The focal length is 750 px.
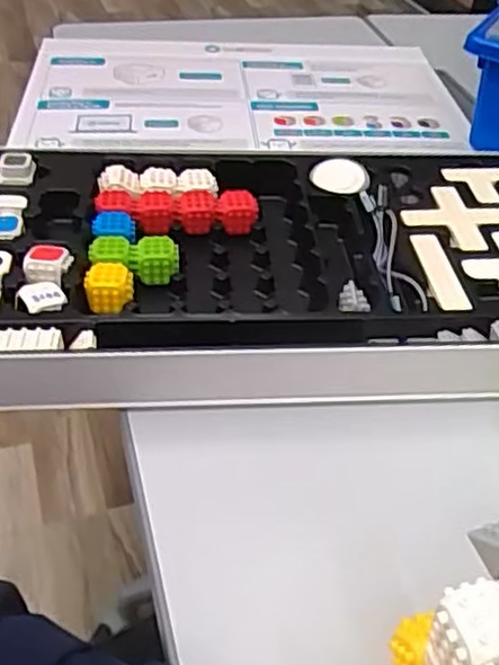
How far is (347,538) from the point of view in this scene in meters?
0.472

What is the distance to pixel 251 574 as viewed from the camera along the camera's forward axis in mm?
457

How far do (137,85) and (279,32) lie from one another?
0.928 ft

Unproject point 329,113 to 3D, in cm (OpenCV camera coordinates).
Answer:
(9.9, -27.0, 90.8)

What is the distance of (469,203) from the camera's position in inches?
28.11

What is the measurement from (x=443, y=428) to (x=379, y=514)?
0.096 m

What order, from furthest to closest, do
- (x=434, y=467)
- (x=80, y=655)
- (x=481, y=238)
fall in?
(x=481, y=238)
(x=434, y=467)
(x=80, y=655)

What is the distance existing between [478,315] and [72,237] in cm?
33.2

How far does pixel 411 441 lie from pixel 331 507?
0.083 meters

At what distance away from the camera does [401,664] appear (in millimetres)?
371

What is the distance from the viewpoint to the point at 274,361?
0.527m

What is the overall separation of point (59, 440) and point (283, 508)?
2.842 feet

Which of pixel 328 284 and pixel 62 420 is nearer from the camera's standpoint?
pixel 328 284

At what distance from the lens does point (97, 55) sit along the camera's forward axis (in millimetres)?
981

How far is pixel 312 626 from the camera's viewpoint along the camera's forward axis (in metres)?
0.437

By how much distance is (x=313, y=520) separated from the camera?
1.575 ft

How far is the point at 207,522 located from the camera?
0.478m

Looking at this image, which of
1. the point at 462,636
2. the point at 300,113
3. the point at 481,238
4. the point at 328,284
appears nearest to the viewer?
the point at 462,636

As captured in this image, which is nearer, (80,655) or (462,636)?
(462,636)

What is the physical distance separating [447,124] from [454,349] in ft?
1.478

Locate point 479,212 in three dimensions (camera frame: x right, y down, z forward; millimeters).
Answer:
(212, -111, 681)

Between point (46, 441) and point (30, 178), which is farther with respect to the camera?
point (46, 441)

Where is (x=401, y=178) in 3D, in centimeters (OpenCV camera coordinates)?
(14.9, -15.1, 72.5)
